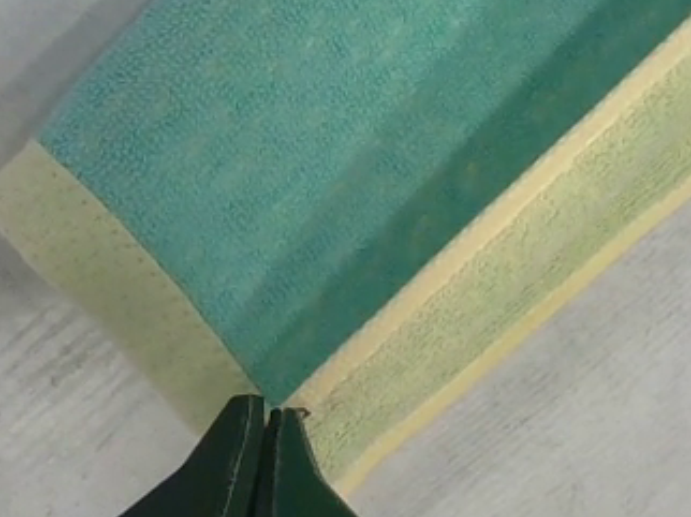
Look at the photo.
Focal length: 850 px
Report the depth value at the spot at pixel x=166, y=78.
[A] 1267mm [B] 169mm [C] 647mm [D] 330mm
Answer:
[B] 169mm
Tell me how far it is between the spot at pixel x=524, y=134 and the spot at pixel x=166, y=78.
[A] 165mm [B] 78mm [C] 347mm [D] 732mm
Answer:
[B] 78mm
What's the range from the camera to the spot at pixel x=548, y=108?
[A] 190mm [B] 268mm [C] 377mm
Answer:
[A] 190mm
Work out how far the spot at pixel x=301, y=507 is from the camera's viewpoint.
[A] 192mm [B] 93mm [C] 807mm [D] 393mm
Answer:
[B] 93mm
From this vantage point, how far off is the spot at pixel x=9, y=80?
[A] 331mm [B] 1363mm [C] 672mm [D] 163mm
Answer:
[D] 163mm
Do you think the spot at pixel x=271, y=466 or the spot at pixel x=524, y=134 is closer to the camera?
[A] the spot at pixel x=524, y=134 [B] the spot at pixel x=271, y=466
Answer:
[B] the spot at pixel x=271, y=466
Camera distance of the spot at pixel x=202, y=483?
[A] 371mm [B] 715mm [C] 193mm [D] 100mm
Answer:
[D] 100mm
